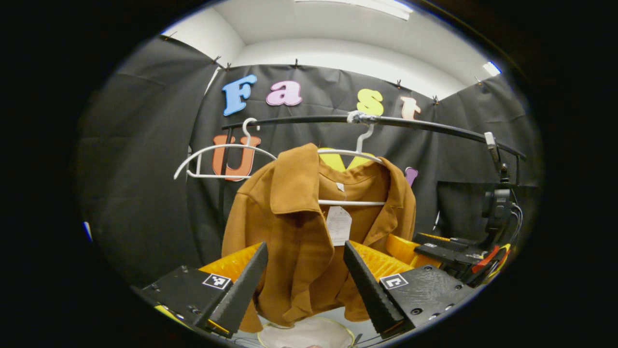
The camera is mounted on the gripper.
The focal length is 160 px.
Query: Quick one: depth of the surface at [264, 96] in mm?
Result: 788mm
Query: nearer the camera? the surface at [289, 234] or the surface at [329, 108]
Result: the surface at [289, 234]
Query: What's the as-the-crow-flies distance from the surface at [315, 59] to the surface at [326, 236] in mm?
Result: 1266mm
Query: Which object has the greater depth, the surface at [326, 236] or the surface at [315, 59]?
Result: the surface at [315, 59]
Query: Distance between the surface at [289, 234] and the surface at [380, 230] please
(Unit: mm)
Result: 159mm
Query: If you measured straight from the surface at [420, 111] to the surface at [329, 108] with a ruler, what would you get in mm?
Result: 595mm
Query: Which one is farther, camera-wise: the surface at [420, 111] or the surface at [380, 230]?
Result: the surface at [420, 111]
